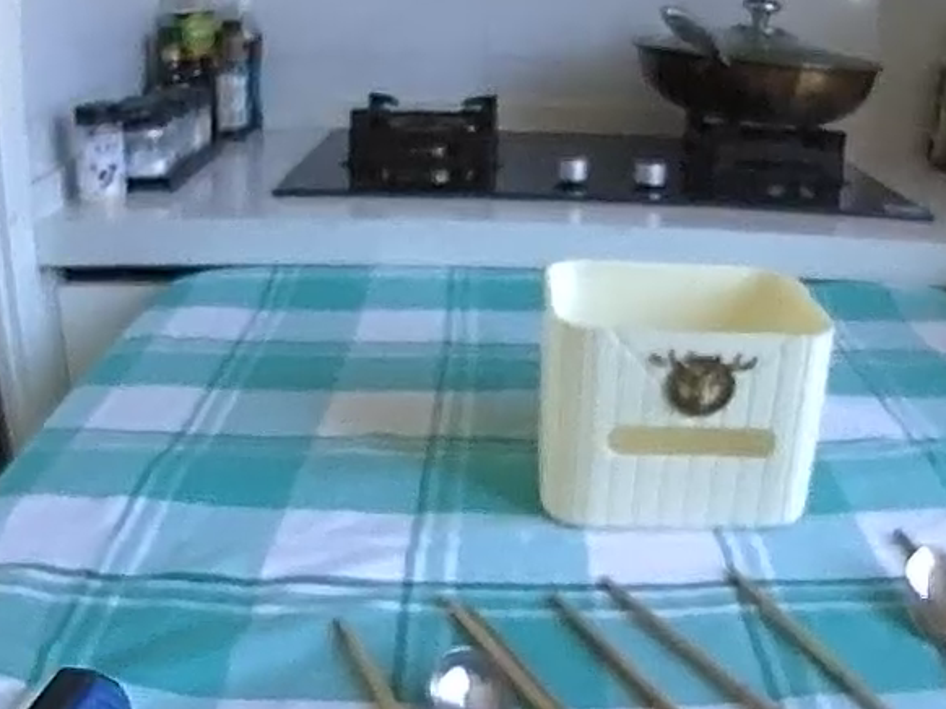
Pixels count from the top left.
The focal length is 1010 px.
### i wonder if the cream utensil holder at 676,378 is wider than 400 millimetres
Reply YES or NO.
NO

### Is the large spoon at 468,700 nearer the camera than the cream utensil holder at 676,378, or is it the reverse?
the large spoon

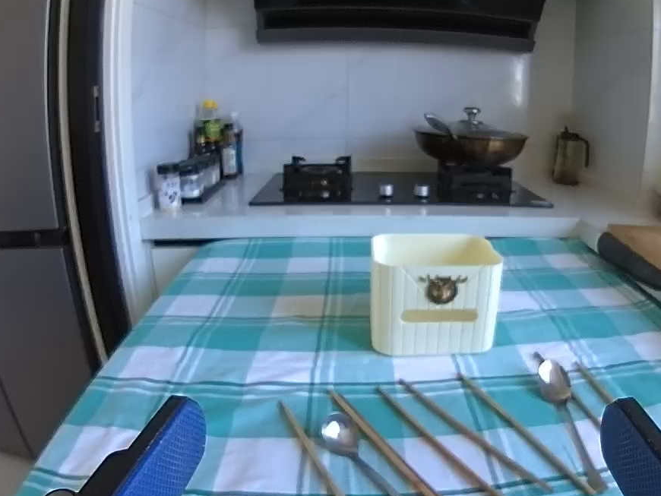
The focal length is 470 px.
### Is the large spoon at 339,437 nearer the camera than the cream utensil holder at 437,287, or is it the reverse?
the large spoon

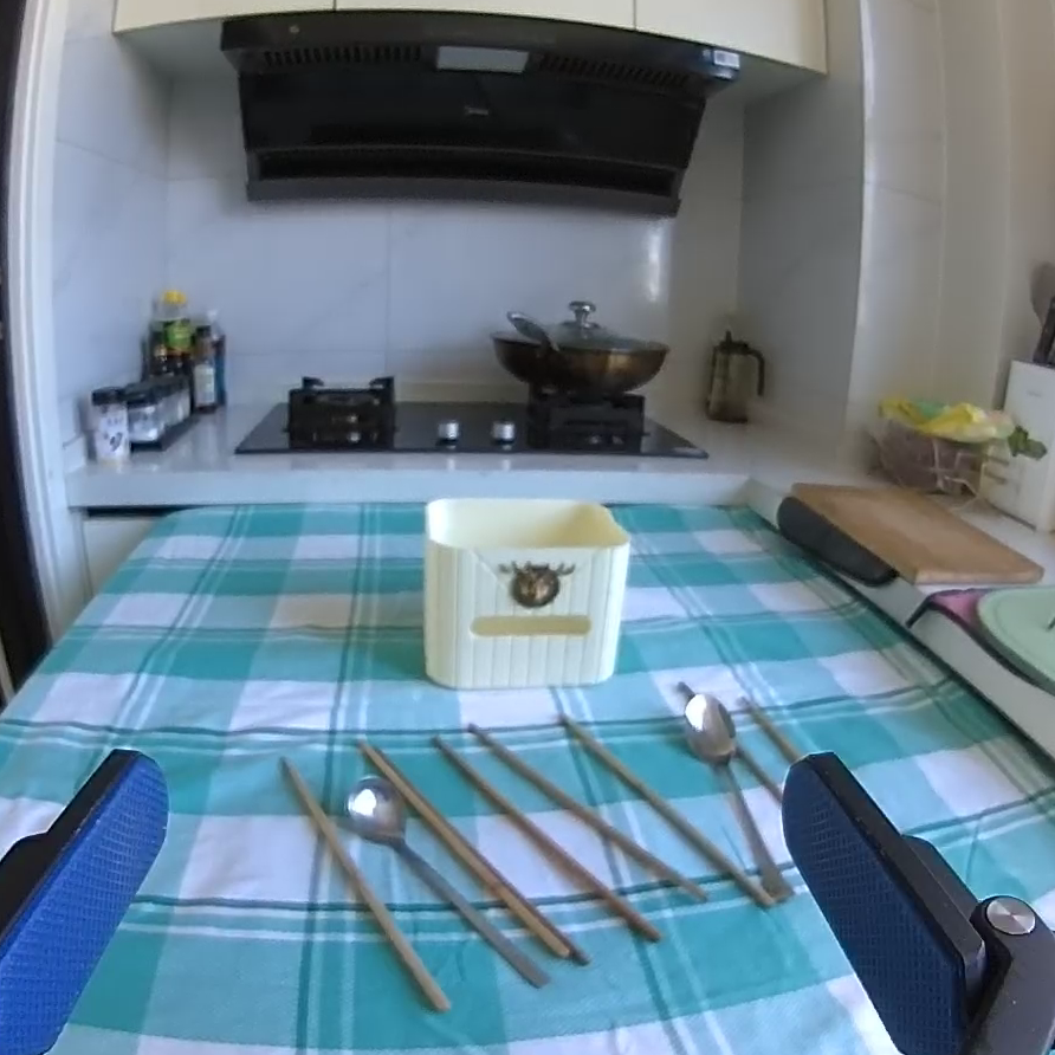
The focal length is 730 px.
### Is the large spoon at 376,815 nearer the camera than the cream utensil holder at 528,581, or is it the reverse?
the large spoon

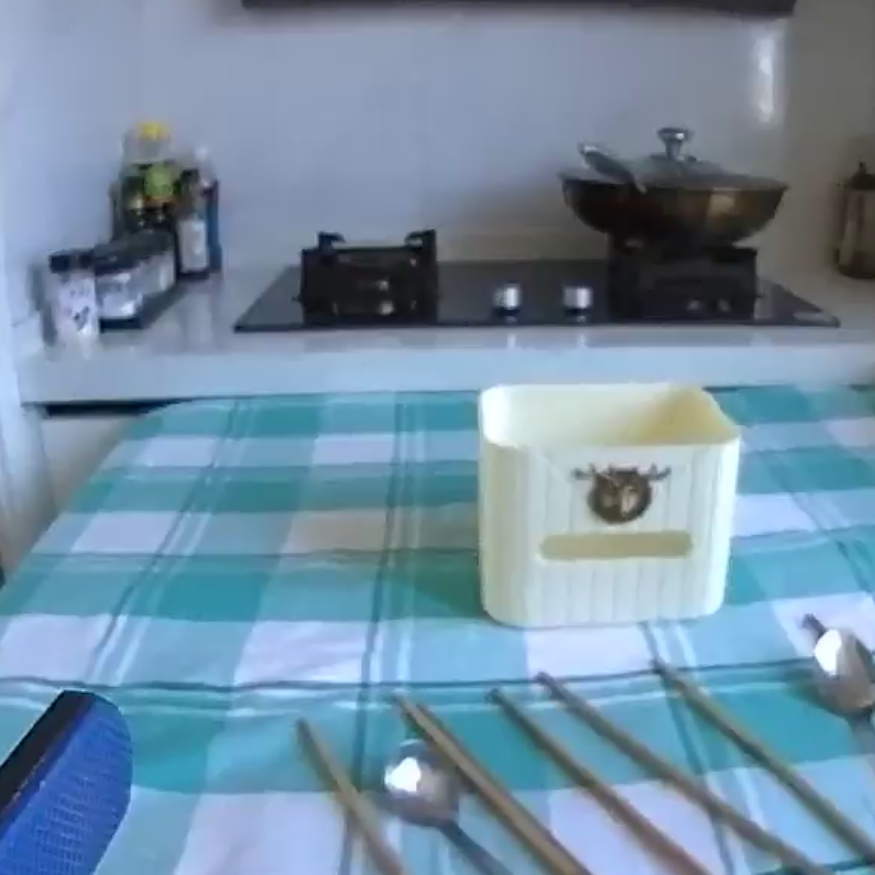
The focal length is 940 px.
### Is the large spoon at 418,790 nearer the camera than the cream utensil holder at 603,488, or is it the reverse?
the large spoon

